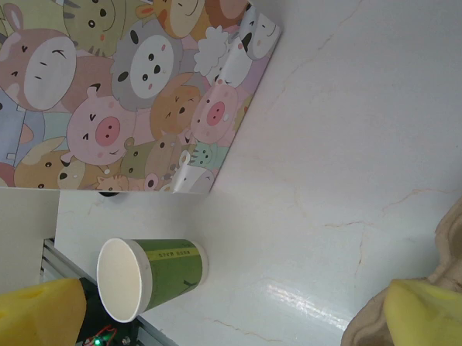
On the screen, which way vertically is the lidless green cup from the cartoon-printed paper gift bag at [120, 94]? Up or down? Down.
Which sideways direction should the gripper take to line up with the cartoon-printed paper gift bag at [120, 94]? Left.
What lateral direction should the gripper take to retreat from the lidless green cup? Right.
